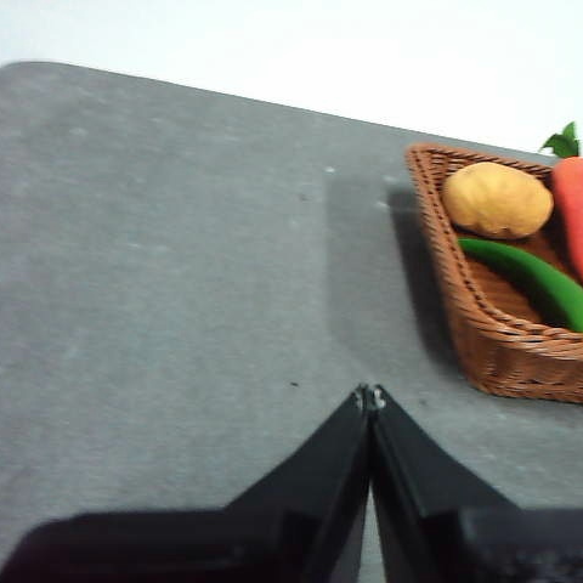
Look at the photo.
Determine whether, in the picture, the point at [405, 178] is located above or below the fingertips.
above
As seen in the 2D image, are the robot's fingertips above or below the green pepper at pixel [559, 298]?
below
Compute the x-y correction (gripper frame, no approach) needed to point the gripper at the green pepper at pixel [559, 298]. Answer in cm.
right by 12.6 cm; down by 6.0 cm
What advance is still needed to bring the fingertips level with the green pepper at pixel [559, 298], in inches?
9.0 in
